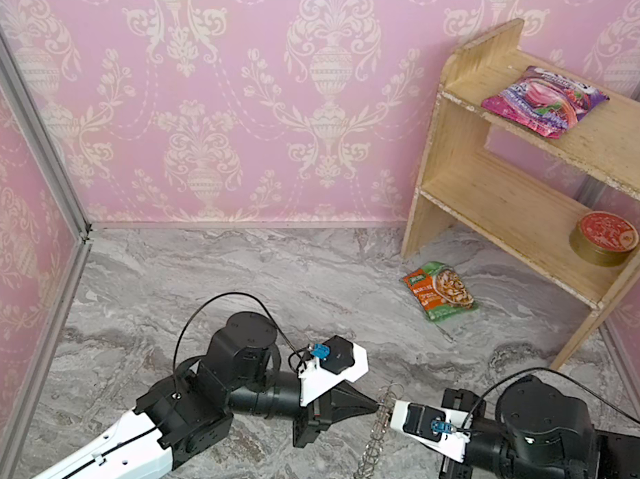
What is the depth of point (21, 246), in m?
1.024
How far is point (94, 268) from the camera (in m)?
1.153
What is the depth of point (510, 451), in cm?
52.7
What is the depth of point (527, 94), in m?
0.778
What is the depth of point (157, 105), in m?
1.033
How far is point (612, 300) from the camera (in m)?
0.799
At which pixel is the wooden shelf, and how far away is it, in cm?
(593, 243), 86.1 cm
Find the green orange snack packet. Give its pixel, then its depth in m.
(441, 293), 1.091 m
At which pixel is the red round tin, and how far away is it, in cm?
(604, 238), 86.6 cm
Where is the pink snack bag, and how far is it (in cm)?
(546, 102), 76.7 cm
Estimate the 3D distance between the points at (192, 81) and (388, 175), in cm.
46.9
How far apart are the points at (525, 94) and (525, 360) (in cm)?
50.9
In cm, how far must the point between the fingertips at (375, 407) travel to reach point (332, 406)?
7.7
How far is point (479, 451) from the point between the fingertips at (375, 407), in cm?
14.2
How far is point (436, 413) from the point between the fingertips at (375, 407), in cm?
14.5
